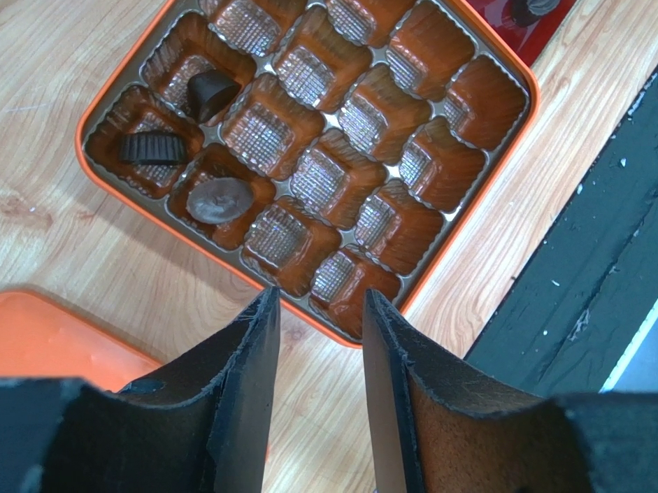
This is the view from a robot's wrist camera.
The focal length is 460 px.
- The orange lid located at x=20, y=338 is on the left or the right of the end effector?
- left
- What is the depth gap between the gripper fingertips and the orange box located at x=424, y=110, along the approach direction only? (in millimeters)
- 136 mm
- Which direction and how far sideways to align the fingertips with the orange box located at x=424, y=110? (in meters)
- right 0.055 m
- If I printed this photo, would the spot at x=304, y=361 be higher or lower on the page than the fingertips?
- lower
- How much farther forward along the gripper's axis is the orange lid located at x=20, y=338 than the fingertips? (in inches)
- 1.5 in
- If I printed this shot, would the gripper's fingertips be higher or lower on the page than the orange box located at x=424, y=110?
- lower
